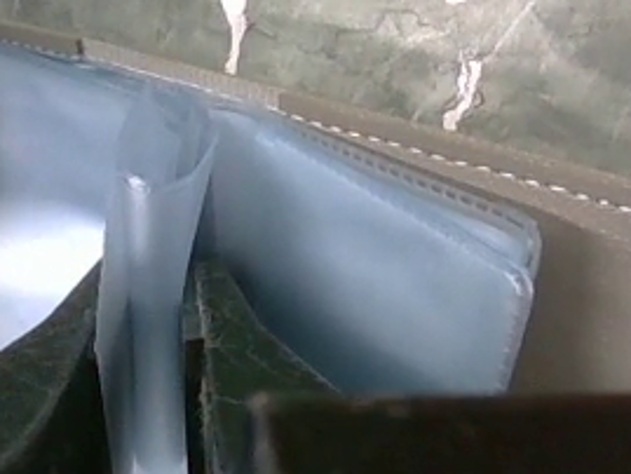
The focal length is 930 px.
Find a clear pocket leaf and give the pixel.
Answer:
(155, 177)

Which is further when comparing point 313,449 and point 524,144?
point 524,144

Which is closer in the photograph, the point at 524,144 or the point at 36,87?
the point at 524,144

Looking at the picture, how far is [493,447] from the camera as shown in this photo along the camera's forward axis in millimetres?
35

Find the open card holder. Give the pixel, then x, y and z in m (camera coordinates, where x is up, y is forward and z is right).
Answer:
[618, 282], at (-0.005, 0.115, 0.036)

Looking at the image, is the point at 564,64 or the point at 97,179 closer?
the point at 564,64

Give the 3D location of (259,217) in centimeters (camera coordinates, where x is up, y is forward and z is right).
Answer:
(0.3, 13.4, -0.8)

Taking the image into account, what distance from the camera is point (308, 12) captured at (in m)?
0.126

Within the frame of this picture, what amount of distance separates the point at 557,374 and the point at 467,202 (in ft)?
0.081

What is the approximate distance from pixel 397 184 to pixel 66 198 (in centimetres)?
5.9

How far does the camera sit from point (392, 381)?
0.130 metres

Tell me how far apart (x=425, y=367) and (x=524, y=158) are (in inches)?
1.21

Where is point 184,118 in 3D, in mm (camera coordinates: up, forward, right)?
(18, 140, -20)

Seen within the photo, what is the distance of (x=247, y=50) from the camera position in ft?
0.439

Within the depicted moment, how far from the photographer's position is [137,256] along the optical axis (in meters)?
0.136

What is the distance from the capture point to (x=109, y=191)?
0.143 meters

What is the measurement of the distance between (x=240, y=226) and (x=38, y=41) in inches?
2.20

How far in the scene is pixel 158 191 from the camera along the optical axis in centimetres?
13.4

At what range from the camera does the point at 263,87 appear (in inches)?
5.30
